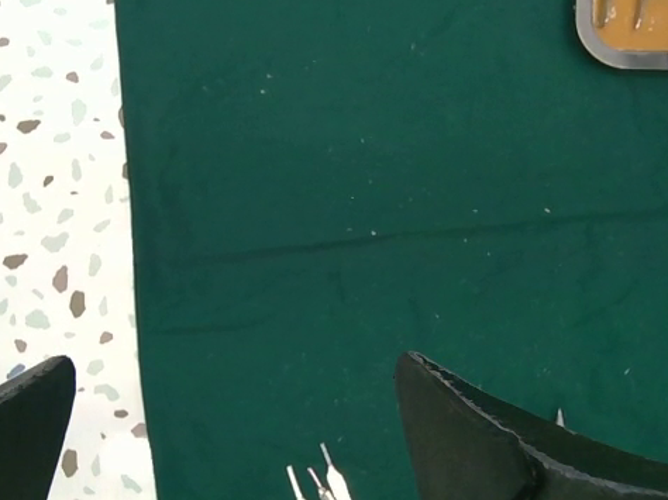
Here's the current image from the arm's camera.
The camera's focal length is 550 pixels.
> Give me the side offset to the silver tweezers-like instrument at 336,499, measured from the fingertips. I need it in centimeters.
right 5.9
> the depth at the silver tweezers-like instrument at 336,499? I need it in centimeters.
39.5
